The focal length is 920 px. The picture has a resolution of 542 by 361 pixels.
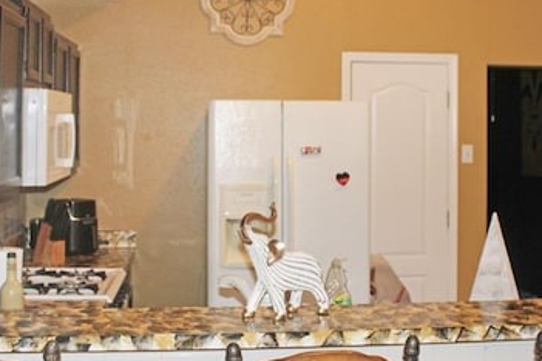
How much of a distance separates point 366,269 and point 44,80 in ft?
6.14

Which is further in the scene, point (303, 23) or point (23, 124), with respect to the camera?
point (303, 23)

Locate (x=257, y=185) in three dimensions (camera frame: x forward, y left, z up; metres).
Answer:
(4.80, 0.07, -0.03)

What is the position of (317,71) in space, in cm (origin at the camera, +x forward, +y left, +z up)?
(563, -29, 66)

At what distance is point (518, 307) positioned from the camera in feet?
8.26

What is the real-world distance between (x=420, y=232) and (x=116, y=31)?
2.25m

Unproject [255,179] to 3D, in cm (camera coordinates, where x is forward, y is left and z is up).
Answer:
(480, 8, 0)

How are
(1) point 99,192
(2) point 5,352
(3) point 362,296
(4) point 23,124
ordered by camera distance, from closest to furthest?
(2) point 5,352 → (4) point 23,124 → (3) point 362,296 → (1) point 99,192

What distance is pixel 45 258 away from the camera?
16.1ft

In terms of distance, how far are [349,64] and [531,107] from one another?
4.79 feet

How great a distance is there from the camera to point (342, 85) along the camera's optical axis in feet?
18.8

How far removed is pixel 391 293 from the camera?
4.34 metres

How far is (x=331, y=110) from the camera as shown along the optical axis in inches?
188

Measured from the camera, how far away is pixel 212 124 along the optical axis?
189 inches

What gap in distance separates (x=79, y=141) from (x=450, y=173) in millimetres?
2315

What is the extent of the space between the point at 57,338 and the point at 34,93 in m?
1.75

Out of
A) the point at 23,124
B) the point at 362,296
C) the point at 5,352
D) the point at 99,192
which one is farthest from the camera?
the point at 99,192

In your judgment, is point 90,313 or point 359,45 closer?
point 90,313

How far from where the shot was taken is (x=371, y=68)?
579 centimetres

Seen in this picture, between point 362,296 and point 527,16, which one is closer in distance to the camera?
point 362,296

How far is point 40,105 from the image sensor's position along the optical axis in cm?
374

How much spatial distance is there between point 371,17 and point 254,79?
0.86 metres

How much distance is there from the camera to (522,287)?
6458 millimetres
